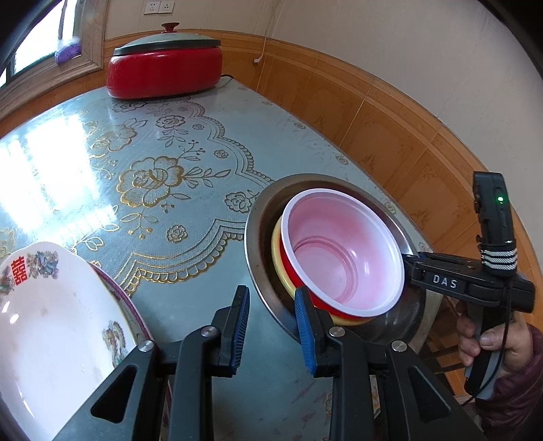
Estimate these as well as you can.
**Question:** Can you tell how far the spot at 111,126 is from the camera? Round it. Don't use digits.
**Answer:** Twenty-seven centimetres.

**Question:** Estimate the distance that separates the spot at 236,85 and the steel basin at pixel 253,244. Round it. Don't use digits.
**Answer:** Sixty-one centimetres.

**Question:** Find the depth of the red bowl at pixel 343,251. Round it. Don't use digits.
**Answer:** Nineteen centimetres.

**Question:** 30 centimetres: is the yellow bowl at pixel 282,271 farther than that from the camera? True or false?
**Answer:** False.

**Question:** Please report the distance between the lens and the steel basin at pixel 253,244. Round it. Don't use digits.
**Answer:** Fourteen centimetres.

